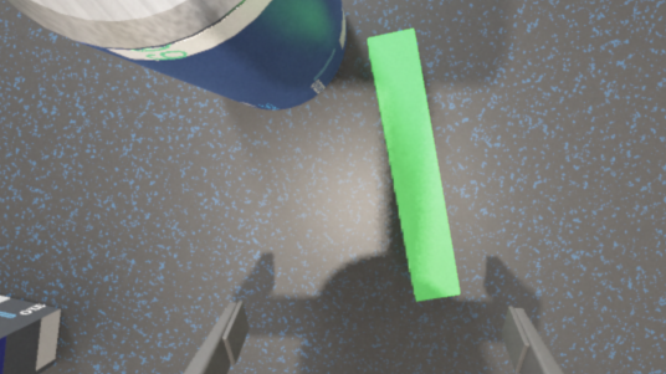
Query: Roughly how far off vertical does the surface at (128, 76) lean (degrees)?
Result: 90
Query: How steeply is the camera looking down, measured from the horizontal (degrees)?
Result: 81
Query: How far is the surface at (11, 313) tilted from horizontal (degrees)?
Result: 90
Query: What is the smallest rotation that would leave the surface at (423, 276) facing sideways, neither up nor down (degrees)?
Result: 90
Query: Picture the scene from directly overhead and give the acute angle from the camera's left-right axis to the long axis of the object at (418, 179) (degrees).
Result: 79
